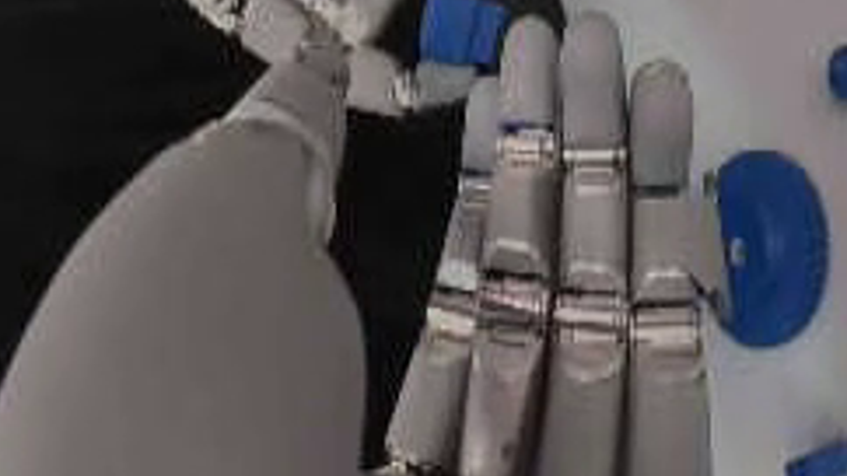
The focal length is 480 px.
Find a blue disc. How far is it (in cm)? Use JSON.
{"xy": [775, 222], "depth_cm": 12.6}
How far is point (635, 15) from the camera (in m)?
0.223
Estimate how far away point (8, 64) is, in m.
0.954
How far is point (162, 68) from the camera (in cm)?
92.7
